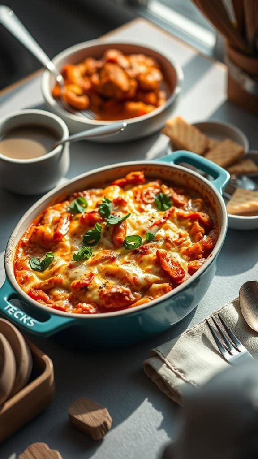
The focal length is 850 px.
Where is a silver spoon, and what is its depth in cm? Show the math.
Position in the image: (94, 133)
Opposite edges: (53, 145), (126, 123)
Size in the image = √((126 - 53)² + (145 - 123)²) = 76 px
True size ≈ 9.3 cm
Distance = focal length · true size / size in the image = 850 · 9.3 / 76 = 104.0 cm
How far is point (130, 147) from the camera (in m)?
1.114
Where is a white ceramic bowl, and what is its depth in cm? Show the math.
Position in the image: (132, 123)
Opposite edges: (42, 77), (176, 101)
Size in the image = √((176 - 42)² + (101 - 77)²) = 136 px
True size ≈ 18.0 cm
Distance = focal length · true size / size in the image = 850 · 18.0 / 136 = 112.5 cm
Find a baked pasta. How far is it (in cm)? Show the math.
Position in the image: (114, 245)
Opposite edges: (15, 274), (214, 218)
Size in the image = √((214 - 15)² + (274 - 218)²) = 207 px
True size ≈ 22.0 cm
Distance = focal length · true size / size in the image = 850 · 22.0 / 207 = 90.3 cm
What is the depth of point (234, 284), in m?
0.946
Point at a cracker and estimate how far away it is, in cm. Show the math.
Position in the image: (185, 136)
Opposite edges: (165, 122), (206, 149)
Size in the image = √((206 - 165)² + (149 - 122)²) = 49 px
True size ≈ 6.1 cm
Distance = focal length · true size / size in the image = 850 · 6.1 / 49 = 105.8 cm
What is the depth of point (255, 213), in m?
0.990
